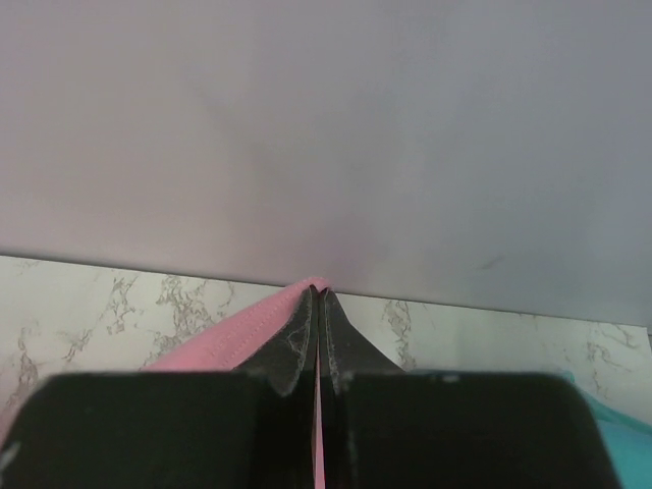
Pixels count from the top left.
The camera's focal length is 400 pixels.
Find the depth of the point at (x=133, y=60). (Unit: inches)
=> approximately 5.0 inches
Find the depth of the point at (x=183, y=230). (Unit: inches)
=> approximately 9.4 inches
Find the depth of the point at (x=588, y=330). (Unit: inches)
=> approximately 11.9 inches
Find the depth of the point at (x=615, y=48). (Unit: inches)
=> approximately 4.3 inches
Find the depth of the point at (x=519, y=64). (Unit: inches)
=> approximately 4.6 inches
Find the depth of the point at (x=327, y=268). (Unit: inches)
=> approximately 10.6 inches
